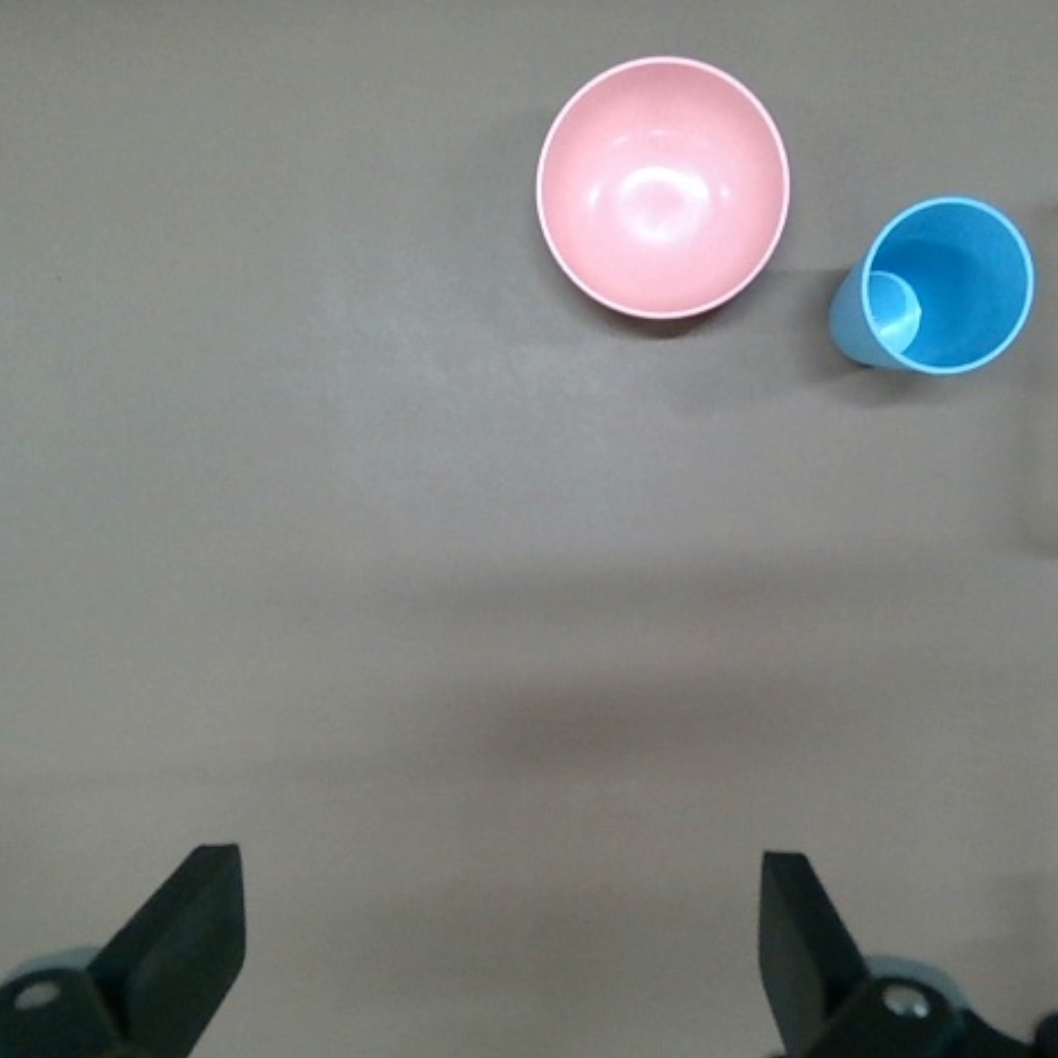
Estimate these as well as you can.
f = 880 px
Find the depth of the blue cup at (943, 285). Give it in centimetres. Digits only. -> 49
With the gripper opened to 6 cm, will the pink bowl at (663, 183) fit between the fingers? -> nope
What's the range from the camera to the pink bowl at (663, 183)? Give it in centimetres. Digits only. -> 50
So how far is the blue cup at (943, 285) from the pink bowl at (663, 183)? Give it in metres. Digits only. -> 0.17
